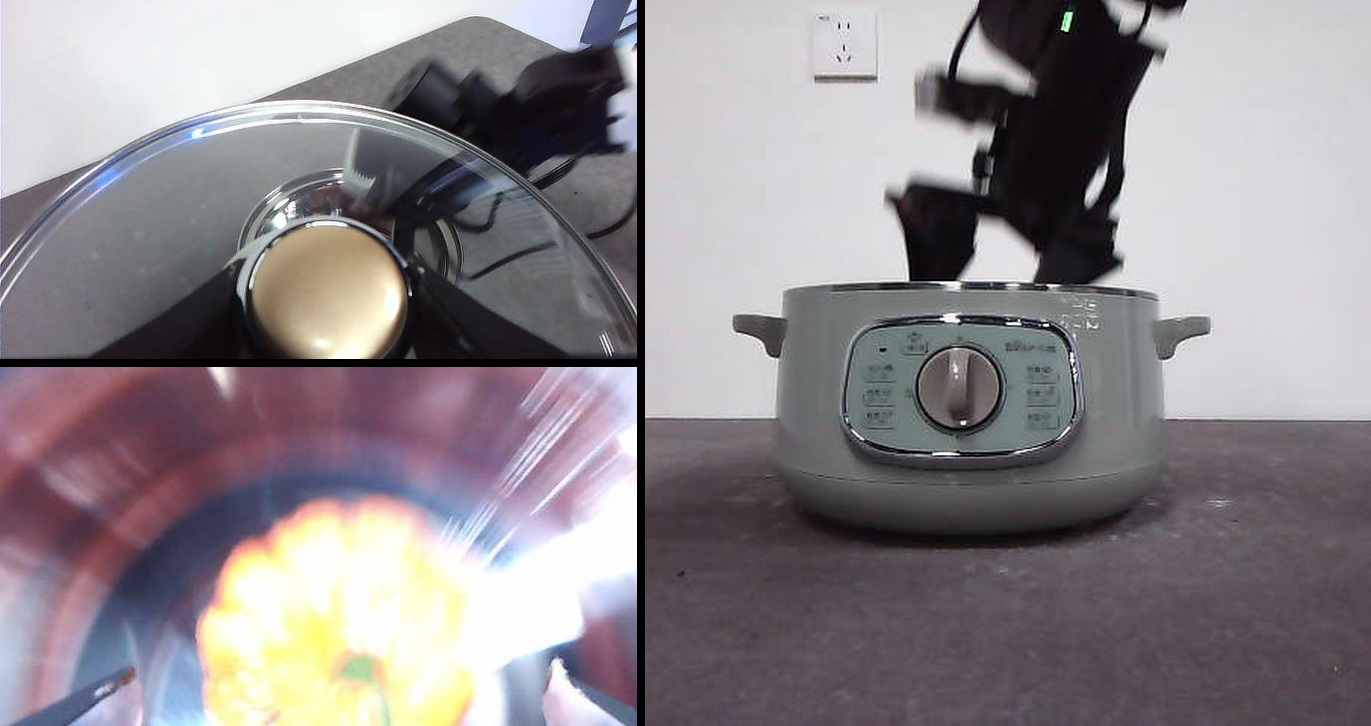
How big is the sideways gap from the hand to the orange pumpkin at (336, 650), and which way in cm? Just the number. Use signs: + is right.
-0.2

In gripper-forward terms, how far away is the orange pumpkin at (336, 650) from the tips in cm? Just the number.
1.5

